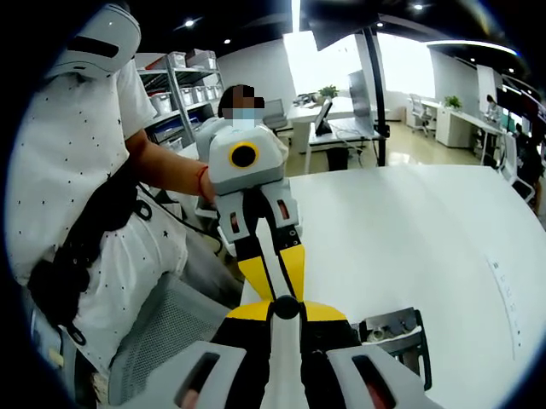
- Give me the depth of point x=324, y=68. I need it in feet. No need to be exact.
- 10 feet
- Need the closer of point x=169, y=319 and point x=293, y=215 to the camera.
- Point x=293, y=215
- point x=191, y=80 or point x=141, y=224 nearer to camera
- Point x=141, y=224
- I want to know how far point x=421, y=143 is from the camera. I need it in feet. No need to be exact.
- 8 feet
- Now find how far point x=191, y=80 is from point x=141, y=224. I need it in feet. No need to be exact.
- 10 feet
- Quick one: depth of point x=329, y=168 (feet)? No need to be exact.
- 6 feet
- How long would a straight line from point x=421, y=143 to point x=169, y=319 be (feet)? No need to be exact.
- 12 feet
